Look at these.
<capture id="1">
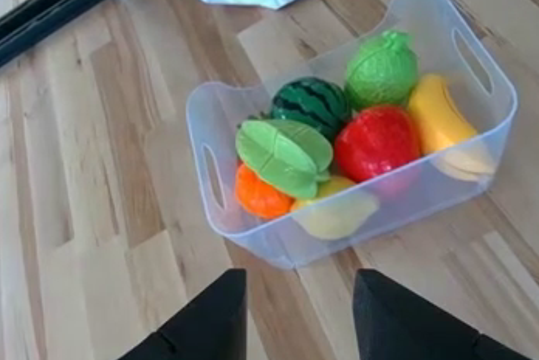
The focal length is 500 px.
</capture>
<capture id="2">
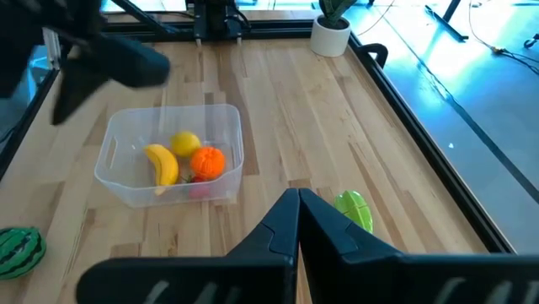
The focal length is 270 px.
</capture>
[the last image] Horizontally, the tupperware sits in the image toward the left.
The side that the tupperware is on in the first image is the right.
